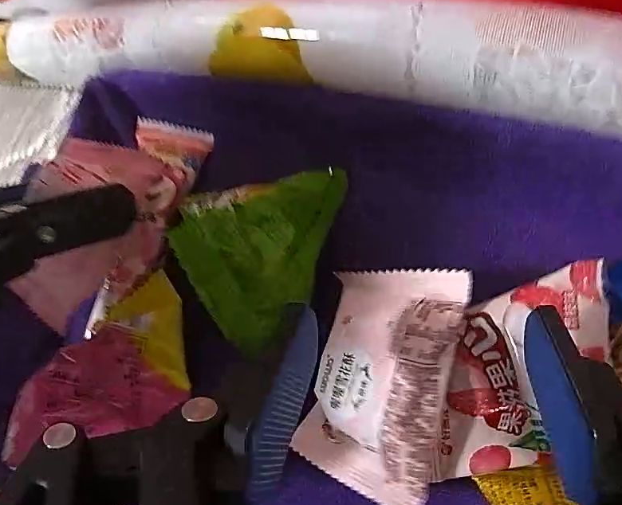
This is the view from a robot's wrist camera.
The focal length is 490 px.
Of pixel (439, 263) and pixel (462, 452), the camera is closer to pixel (462, 452).
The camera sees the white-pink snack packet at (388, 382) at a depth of 14.4 cm.
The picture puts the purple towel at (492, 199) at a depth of 17.4 cm.
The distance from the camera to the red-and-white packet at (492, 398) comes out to 14.2 cm.
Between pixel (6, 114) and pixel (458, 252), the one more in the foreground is pixel (458, 252).
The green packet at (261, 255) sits 15.8 cm from the camera.
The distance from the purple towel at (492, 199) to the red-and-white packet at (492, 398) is 7.5 cm.
